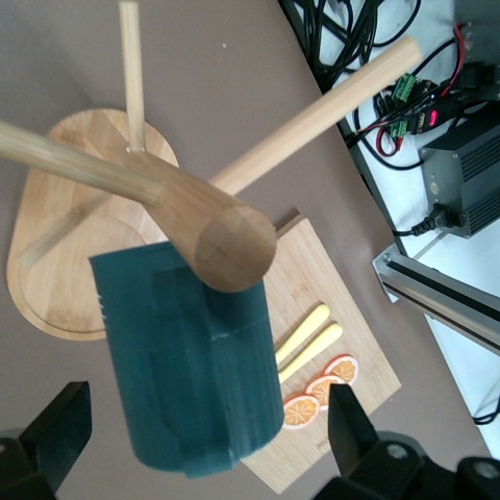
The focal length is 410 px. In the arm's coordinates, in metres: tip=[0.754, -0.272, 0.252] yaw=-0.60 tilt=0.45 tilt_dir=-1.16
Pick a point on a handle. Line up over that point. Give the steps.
Handle: at (320, 313)
Going straight down, the gripper lands at: (209, 407)
Gap right in the picture ≈ 0.213 m
Gap up in the picture ≈ -0.106 m (measured parallel to the ground, though from here the point appears above the landing spot)
Picture right, in the arm's axes = (cos(yaw), sin(yaw)) = (cos(-0.60), sin(-0.60)) = (0.825, -0.565)
Picture up, in the arm's axes = (-sin(yaw), cos(yaw)) = (0.565, 0.825)
Move = gap right * picture right + gap up * picture up = 0.213 * (0.825, -0.565) + (-0.106) * (0.565, 0.825) = (0.116, -0.208) m
New position = tip + move = (0.754, -0.272) + (0.116, -0.208) = (0.870, -0.480) m
Distance to move = sqrt(0.116^2 + (-0.208)^2) = 0.238 m
Lined up already (within 0.02 m)? 0.238 >= 0.02, so no
